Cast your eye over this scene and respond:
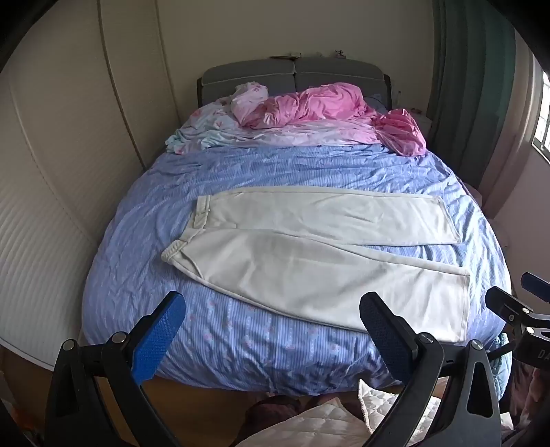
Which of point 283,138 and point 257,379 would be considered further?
point 283,138

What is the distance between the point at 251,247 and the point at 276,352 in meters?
0.292

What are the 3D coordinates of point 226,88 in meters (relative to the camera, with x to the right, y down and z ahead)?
(-0.431, -1.374, 1.625)

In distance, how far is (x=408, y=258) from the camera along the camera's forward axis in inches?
20.60

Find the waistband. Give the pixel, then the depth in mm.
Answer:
(197, 224), 669 mm

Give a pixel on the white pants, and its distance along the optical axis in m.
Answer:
(309, 254), 0.558 m

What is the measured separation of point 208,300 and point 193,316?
0.199 feet

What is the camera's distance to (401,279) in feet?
1.612

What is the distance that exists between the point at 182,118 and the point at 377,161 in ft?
7.666

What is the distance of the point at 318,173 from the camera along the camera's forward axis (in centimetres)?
78.3

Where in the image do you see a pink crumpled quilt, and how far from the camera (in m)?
(309, 103), 0.944 m

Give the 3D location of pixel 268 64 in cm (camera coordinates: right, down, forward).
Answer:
(-3.0, -160.5, 153.2)

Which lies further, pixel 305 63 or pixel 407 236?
pixel 305 63

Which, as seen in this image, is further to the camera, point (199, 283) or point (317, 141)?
point (317, 141)

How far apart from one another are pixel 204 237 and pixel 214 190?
0.247 meters

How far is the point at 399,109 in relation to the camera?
2.995 feet

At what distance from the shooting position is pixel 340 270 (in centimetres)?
52.9

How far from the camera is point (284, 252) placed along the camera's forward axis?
1.870 ft

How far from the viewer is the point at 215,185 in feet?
2.584

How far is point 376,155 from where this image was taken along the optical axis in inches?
33.82
